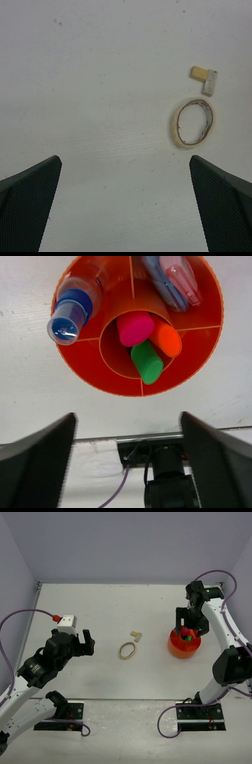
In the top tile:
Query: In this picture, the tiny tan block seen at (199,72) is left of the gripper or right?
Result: Pretty sure it's right.
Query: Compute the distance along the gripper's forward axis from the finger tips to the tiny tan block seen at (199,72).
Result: Approximately 29.3 cm.
